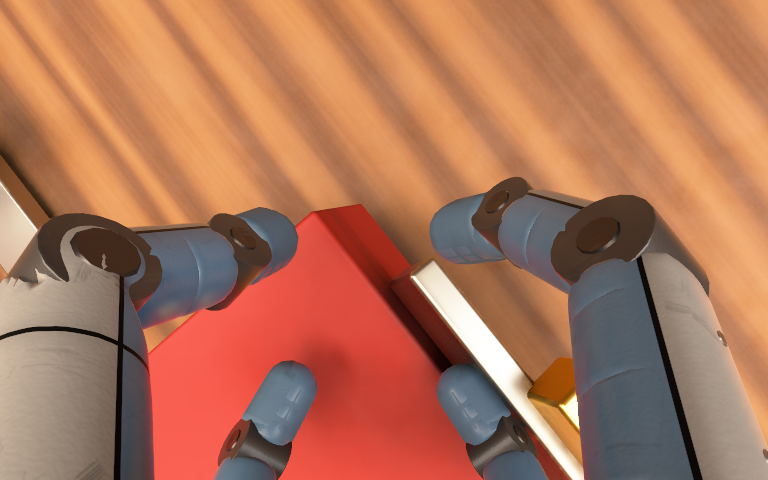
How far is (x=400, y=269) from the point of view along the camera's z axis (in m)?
0.209

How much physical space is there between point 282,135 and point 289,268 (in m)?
0.139

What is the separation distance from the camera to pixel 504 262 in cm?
26.1

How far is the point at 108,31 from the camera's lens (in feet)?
0.960

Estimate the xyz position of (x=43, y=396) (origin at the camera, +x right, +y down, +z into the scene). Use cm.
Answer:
(-3.6, 1.7, 4.6)

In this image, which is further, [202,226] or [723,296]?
[723,296]

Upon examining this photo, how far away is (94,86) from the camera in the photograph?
11.80 inches

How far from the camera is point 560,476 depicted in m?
0.148

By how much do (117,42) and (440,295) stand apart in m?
0.291

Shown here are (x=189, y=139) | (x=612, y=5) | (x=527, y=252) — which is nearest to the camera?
(x=527, y=252)

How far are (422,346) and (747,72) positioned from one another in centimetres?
22.6

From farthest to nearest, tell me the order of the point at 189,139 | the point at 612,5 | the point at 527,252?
the point at 189,139 → the point at 612,5 → the point at 527,252

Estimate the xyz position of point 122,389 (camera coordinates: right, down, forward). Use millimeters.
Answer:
(-31, 18, 52)

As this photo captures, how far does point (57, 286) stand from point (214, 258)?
0.098 ft

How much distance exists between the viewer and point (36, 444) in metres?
0.043

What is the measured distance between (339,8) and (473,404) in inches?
9.25

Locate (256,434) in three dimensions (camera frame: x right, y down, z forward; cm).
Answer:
(-3.8, 5.9, 13.0)

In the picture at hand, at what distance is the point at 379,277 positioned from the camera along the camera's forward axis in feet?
0.569

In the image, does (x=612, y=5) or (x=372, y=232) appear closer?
(x=372, y=232)

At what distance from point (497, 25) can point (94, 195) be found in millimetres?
294

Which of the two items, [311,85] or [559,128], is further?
[311,85]

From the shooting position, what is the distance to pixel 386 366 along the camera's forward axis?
0.537ft

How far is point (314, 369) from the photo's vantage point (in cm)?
16.9
